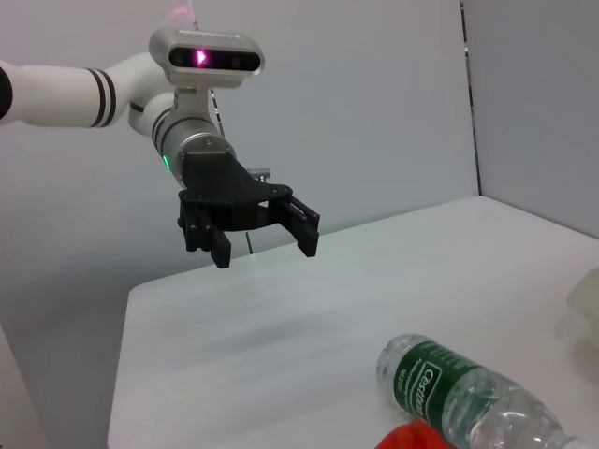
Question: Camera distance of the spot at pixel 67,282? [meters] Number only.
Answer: 0.864

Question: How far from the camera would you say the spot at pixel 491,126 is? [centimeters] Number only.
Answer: 88.2

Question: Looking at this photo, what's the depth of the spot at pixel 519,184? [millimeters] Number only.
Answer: 854

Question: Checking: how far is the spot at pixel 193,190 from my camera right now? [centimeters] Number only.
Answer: 42.7

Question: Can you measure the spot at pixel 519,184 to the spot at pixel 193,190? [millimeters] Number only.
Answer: 590

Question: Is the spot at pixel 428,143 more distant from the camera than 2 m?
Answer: No

